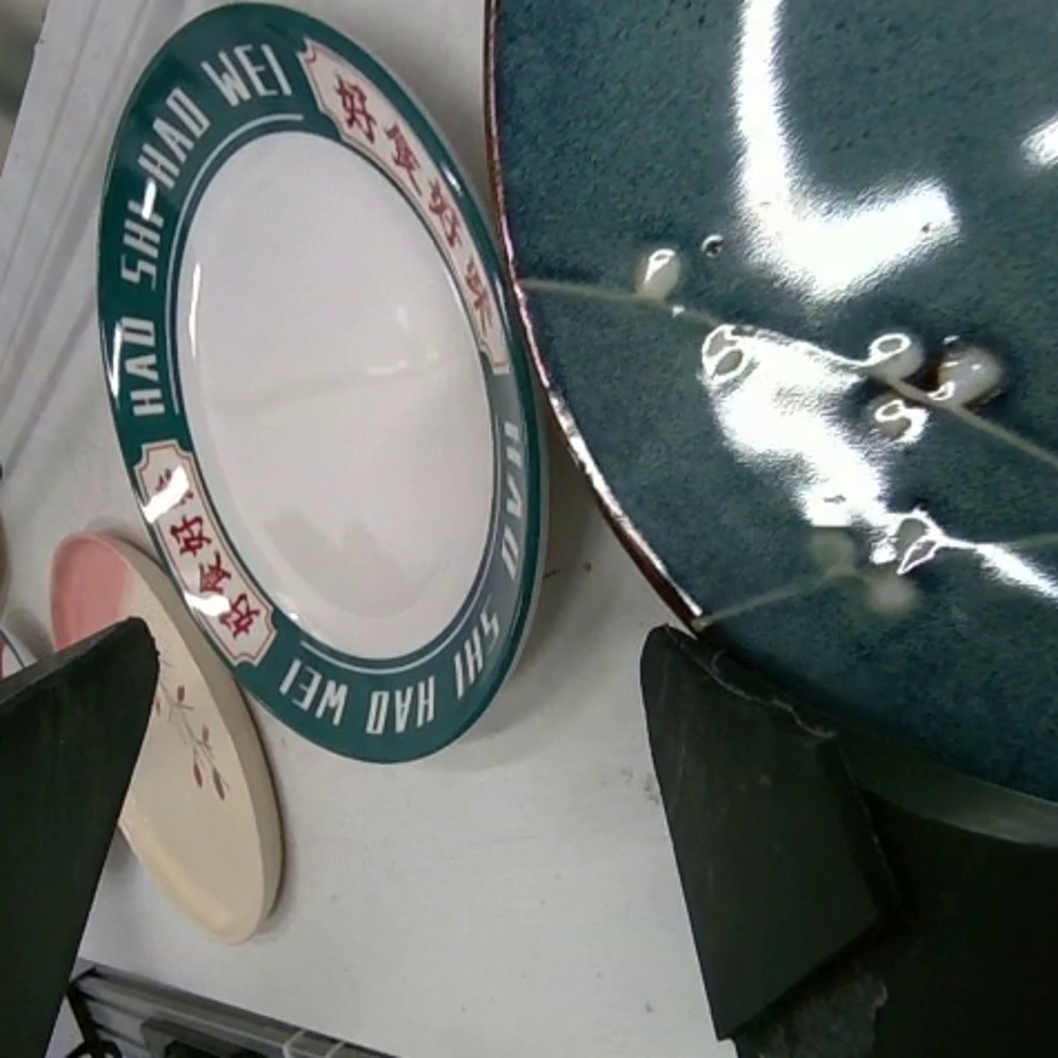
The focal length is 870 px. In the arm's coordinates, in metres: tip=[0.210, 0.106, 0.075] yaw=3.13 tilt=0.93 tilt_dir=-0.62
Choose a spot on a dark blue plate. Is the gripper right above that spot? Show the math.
Dark blue plate: pixel (861, 445)
Where the gripper would land: (627, 545)
Offset right in the image ≈ 0.049 m
Offset up in the image ≈ 0.037 m
Image right, in the arm's axes = (cos(yaw), sin(yaw)) = (cos(3.13), sin(3.13)) = (-1.000, 0.012)
Image up, in the arm's axes = (-sin(yaw), cos(yaw)) = (-0.012, -1.000)
Move = offset right · image right + offset up · image up = 0.049 · (-1.000, 0.012) + 0.037 · (-0.012, -1.000) = (-0.049, -0.036) m
New position = tip + move = (0.210, 0.106) + (-0.049, -0.036) = (0.161, 0.070) m
Distance to move = √((-0.049)² + (-0.036)²) = 0.061 m
Lined up (within 0.02 m)? 0.061 ≥ 0.02, so no
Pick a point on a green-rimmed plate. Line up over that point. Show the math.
Green-rimmed plate: pixel (316, 361)
Where the gripper would land: (627, 545)
Offset right in the image ≈ -0.110 m
Offset up in the image ≈ 0.024 m
Image right, in the arm's axes = (cos(yaw), sin(yaw)) = (cos(3.13), sin(3.13)) = (-1.000, 0.012)
Image up, in the arm's axes = (-sin(yaw), cos(yaw)) = (-0.012, -1.000)
Move = offset right · image right + offset up · image up = -0.110 · (-1.000, 0.012) + 0.024 · (-0.012, -1.000) = (0.110, -0.025) m
New position = tip + move = (0.210, 0.106) + (0.110, -0.025) = (0.320, 0.081) m
Distance to move = √(0.110² + (-0.025)²) = 0.113 m
Already lined up (within 0.02 m)? 0.113 ≥ 0.02, so no
